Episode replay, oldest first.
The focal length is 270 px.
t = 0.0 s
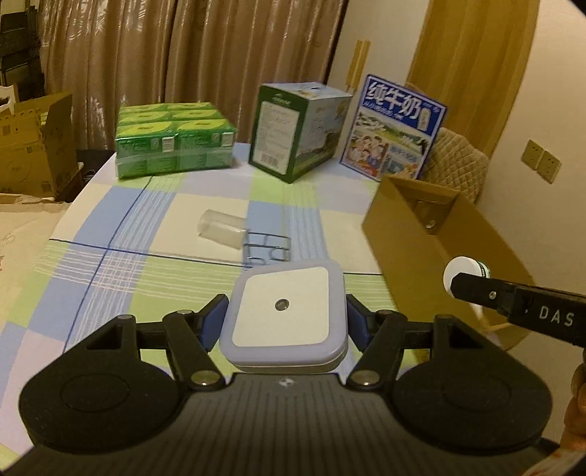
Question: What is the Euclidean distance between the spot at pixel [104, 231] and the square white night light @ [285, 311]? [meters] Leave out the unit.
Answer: 0.404

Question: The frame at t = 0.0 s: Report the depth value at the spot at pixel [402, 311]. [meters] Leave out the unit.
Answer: 0.378

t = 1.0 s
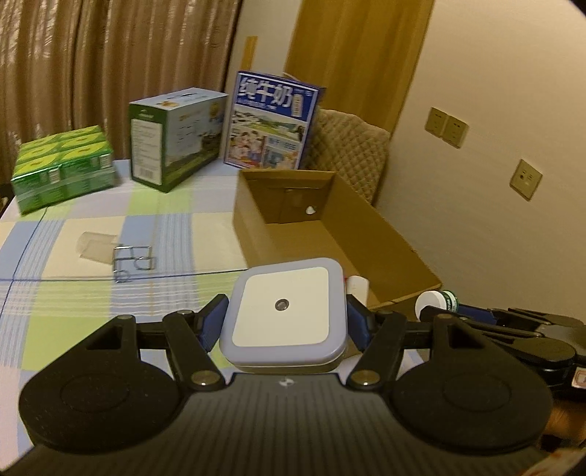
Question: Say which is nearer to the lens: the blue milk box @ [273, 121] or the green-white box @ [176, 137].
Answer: green-white box

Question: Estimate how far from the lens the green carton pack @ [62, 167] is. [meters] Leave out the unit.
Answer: 0.437

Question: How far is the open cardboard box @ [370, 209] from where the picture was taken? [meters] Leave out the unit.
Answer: 0.477

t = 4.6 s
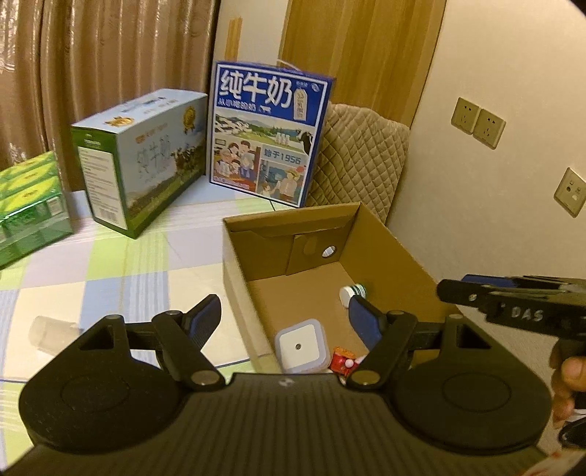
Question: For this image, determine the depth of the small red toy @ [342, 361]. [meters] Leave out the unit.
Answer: 0.307

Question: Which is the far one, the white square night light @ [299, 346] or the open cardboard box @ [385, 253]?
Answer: open cardboard box

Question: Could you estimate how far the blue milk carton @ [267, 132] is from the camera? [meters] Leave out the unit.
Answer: 0.503

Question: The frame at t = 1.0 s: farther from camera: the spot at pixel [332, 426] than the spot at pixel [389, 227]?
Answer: No

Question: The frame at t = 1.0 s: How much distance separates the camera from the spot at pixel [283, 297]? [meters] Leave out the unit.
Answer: 0.131

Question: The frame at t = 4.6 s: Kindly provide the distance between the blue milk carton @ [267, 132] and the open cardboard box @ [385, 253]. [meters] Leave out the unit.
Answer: 0.313

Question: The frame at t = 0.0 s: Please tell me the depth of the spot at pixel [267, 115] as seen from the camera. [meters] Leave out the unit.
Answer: 0.558

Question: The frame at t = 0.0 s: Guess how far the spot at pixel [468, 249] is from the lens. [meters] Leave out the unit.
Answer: 0.478

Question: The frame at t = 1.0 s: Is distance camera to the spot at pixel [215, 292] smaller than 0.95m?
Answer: Yes

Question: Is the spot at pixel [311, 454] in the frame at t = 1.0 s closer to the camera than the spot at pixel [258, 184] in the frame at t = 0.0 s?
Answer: Yes

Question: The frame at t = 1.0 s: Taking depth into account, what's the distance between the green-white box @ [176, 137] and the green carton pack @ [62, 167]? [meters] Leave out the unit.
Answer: 0.277

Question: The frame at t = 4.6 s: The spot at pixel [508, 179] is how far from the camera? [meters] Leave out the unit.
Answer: 0.533

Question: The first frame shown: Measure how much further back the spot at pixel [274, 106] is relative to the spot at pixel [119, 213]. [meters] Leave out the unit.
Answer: 0.111

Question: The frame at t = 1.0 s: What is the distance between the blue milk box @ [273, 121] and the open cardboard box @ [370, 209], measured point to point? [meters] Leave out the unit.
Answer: 0.363

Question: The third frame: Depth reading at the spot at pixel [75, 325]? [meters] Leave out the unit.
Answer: 0.289

